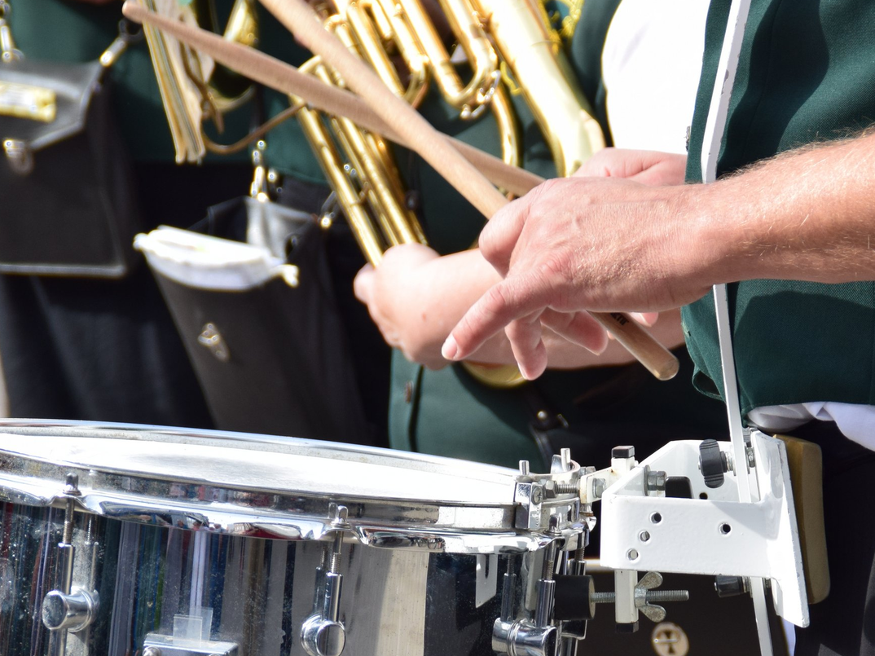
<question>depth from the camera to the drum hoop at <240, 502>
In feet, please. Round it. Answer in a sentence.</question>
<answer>Relative to the camera, the drum hoop at <240, 502> sits at a depth of 4 feet.</answer>
